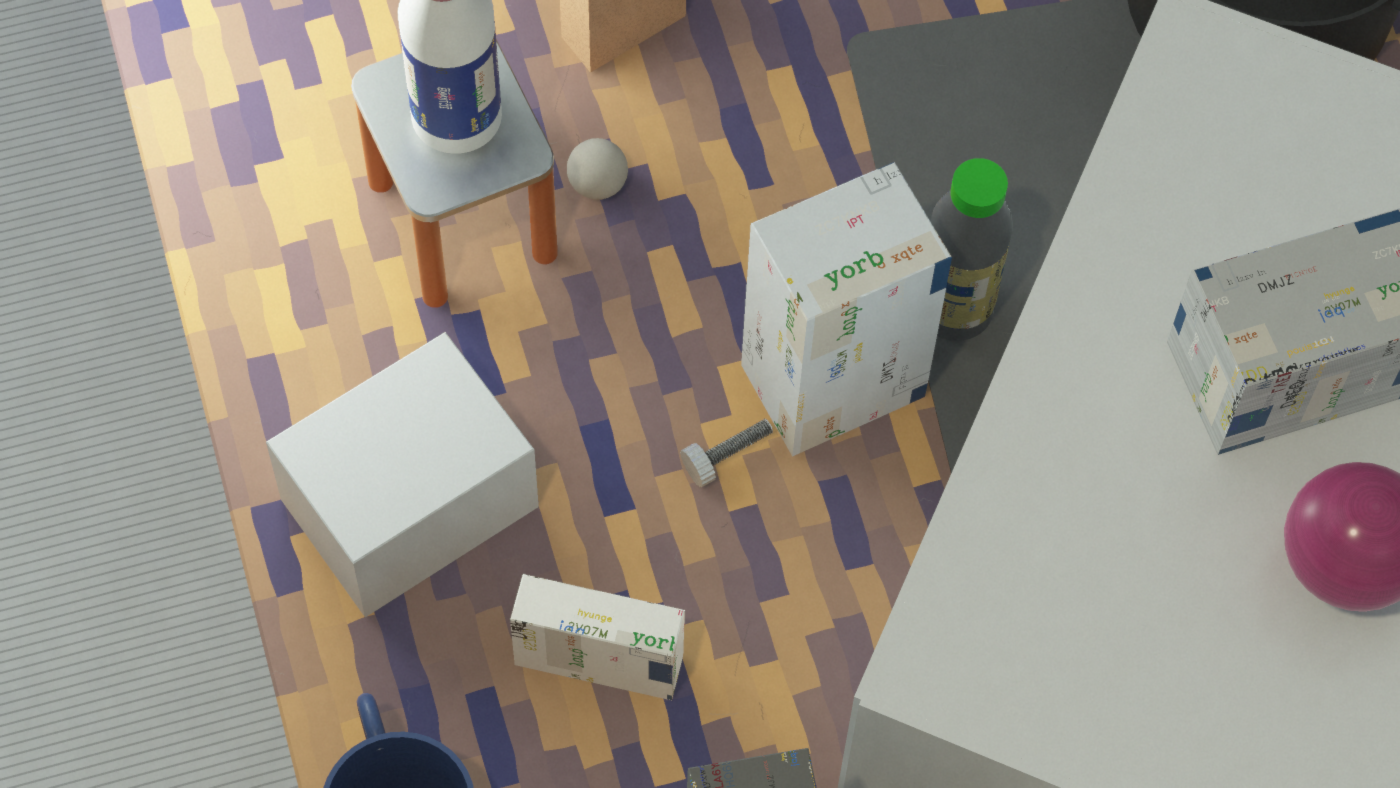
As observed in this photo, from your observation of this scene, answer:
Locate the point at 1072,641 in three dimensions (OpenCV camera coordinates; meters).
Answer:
(0.172, 0.114, 1.420)

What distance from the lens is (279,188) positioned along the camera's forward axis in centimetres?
182.7

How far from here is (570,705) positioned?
1689mm

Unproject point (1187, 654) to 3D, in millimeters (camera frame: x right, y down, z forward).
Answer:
(225, 120, 1419)

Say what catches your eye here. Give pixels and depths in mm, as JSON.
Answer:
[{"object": "bottle", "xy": [973, 246], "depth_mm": 1691}]

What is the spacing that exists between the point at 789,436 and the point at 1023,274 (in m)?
0.181

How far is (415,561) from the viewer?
1690mm

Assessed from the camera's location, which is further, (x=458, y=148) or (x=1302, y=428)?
(x=458, y=148)

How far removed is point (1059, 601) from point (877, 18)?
56.5cm

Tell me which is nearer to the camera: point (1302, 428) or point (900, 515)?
point (1302, 428)

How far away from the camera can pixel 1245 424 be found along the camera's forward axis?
1.438 metres

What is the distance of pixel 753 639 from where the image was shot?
170.8 centimetres

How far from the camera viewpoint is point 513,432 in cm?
167.3

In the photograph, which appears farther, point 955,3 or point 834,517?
point 955,3

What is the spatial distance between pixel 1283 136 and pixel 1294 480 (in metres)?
0.189

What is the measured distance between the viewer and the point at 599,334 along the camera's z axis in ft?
5.868

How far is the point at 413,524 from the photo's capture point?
5.409 feet

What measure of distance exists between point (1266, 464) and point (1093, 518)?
3.50 inches
